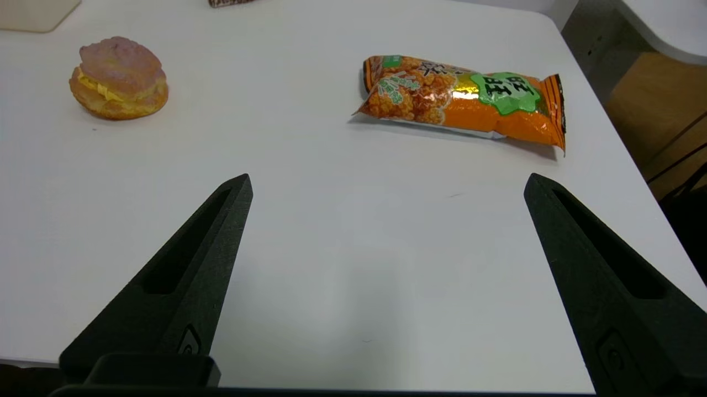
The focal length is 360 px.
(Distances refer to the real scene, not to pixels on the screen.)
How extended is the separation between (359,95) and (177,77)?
0.200 m

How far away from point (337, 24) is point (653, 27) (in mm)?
515

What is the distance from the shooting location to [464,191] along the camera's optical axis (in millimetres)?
325

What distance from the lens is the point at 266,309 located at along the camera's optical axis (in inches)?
9.64

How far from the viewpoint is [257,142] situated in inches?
13.35

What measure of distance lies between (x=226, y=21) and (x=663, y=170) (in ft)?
6.192

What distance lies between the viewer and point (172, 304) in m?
0.070

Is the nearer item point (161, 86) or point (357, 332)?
point (357, 332)

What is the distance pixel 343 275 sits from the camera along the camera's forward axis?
0.867 ft

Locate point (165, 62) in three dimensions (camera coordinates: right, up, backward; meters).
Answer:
(-0.216, 0.157, -0.402)

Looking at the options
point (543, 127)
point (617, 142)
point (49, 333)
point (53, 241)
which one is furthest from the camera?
point (617, 142)

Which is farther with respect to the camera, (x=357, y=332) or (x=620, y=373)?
(x=357, y=332)

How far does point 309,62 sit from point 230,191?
359mm

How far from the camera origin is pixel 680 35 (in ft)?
1.857

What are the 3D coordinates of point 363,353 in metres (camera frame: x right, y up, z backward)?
(0.005, -0.100, -0.233)

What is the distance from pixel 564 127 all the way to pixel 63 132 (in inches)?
18.92

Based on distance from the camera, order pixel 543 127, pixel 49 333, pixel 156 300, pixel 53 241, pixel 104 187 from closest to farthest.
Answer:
1. pixel 156 300
2. pixel 49 333
3. pixel 53 241
4. pixel 104 187
5. pixel 543 127

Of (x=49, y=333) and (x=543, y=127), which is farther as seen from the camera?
(x=543, y=127)

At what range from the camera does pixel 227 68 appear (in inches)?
16.00

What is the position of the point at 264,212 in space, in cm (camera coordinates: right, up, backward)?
(-7.5, -1.0, -29.2)

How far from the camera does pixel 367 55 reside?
0.446 m

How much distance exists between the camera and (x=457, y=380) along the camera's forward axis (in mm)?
228

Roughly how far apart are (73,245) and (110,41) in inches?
7.30
